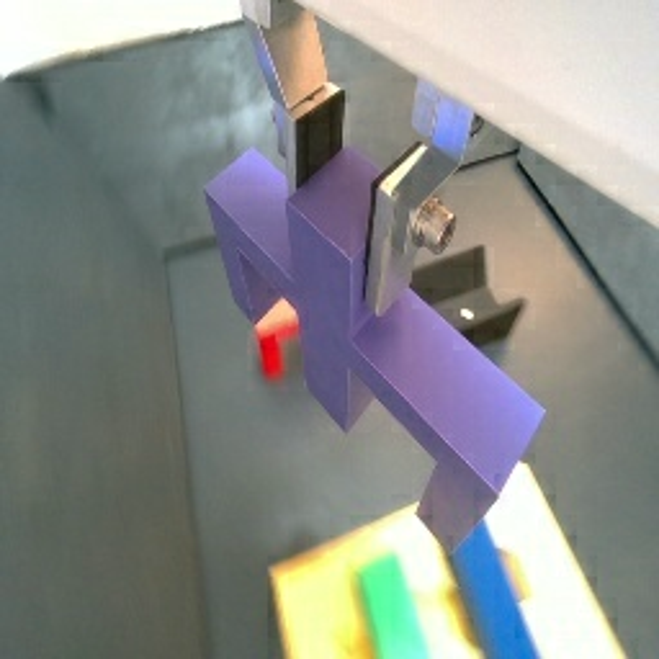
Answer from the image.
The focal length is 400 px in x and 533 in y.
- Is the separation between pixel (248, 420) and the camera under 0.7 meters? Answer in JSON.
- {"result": true}
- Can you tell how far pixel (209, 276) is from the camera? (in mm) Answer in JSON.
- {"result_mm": 535}
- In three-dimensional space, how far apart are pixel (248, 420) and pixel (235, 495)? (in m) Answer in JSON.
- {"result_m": 0.063}
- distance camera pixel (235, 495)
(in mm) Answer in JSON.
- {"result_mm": 405}
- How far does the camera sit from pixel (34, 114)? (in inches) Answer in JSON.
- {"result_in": 18.8}
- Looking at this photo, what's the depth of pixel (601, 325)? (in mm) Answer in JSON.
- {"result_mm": 493}
